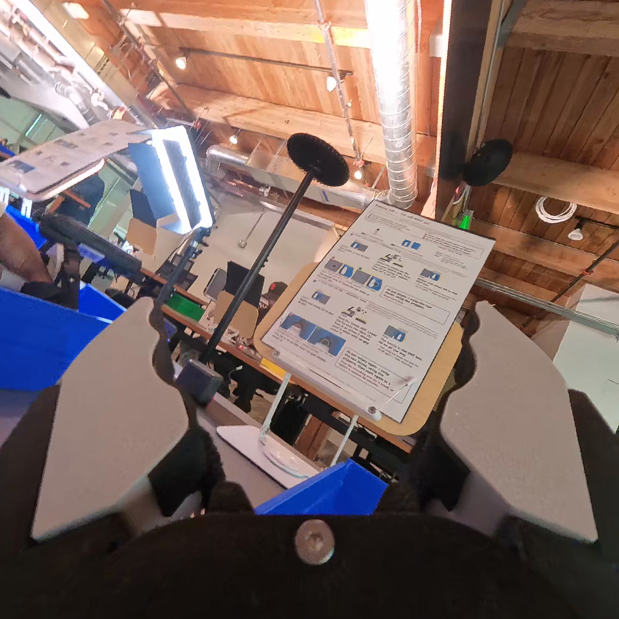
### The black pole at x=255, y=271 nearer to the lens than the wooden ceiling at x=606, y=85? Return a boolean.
true

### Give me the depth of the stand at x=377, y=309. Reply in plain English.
Roughly 0.62 meters from the viewpoint.

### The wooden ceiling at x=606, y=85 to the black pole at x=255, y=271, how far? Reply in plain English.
Roughly 2.69 meters in a straight line.

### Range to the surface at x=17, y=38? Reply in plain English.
About 4.69 meters.

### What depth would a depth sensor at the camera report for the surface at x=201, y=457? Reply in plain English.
Roughly 0.08 meters from the viewpoint.

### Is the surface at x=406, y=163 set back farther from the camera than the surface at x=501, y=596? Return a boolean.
true

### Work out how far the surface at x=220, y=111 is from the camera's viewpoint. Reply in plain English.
Approximately 4.48 meters.

